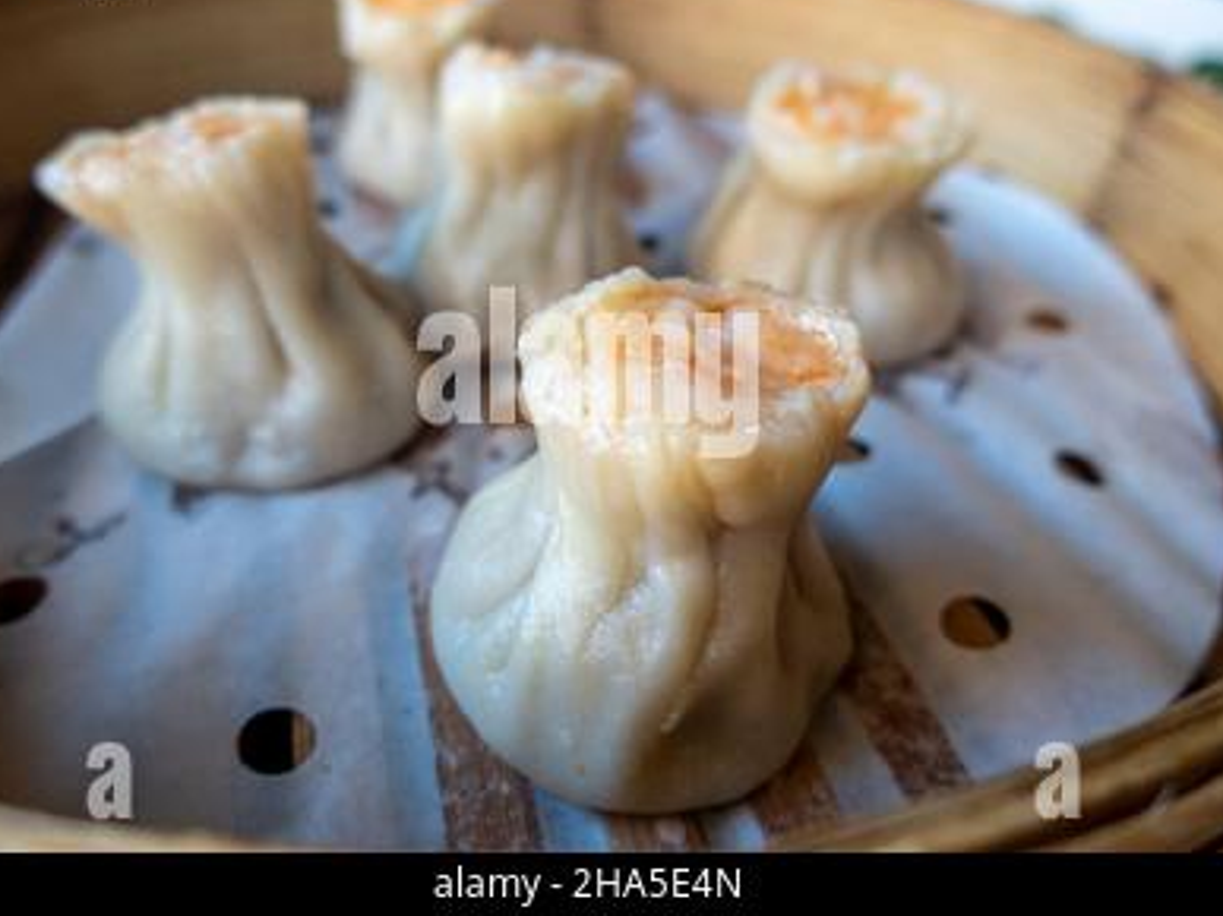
Prompt: Tell me the distance from the camera to the orange shrimp topping at 845,108.
Options: 0.247m | 0.170m | 0.358m | 0.117m
Response: 0.247m

Prompt: The orange shrimp topping at 845,108 from the spot at pixel 573,655, distance?
Options: 0.154m | 0.101m
Response: 0.101m

Prompt: Range to the pleated dumpling wrapper at 658,548?
Options: 0.182m | 0.269m
Response: 0.182m

Prompt: Camera-to-spot at pixel 1028,563 range?
Options: 0.443m | 0.110m | 0.221m | 0.887m
Response: 0.221m

Prompt: Looking at this photo, what's the depth of the spot at pixel 1101,415?
Options: 0.249m | 0.121m
Response: 0.249m

